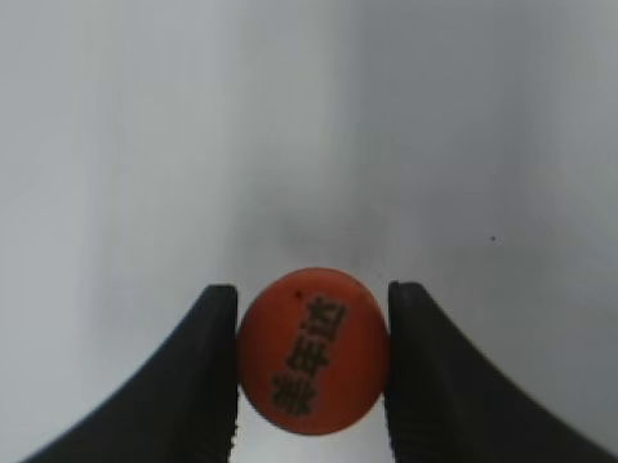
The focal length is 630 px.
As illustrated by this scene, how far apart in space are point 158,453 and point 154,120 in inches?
3.88

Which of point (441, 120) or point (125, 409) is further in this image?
point (441, 120)

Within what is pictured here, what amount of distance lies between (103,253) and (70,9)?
0.060 metres

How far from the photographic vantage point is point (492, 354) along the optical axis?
14.7cm

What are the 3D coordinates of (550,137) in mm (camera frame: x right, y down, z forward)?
(55, -22, 144)

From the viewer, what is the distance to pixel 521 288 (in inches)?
5.75

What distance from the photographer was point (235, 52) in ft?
0.491

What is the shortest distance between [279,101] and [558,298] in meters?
0.079

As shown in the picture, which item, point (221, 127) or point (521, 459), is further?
point (221, 127)

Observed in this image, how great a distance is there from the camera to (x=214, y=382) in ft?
0.307

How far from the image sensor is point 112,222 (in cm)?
15.5

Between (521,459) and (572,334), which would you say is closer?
(521,459)

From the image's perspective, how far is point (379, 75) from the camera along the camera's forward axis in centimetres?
14.7

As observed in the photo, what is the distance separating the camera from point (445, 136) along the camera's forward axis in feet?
0.479

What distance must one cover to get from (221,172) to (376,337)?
0.200 feet

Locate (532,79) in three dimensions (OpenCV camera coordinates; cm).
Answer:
(5.1, -3.5, 14.3)

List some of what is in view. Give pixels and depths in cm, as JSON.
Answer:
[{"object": "small orange cap", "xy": [314, 350], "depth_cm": 11.1}]

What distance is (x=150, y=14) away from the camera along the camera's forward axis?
0.151 m
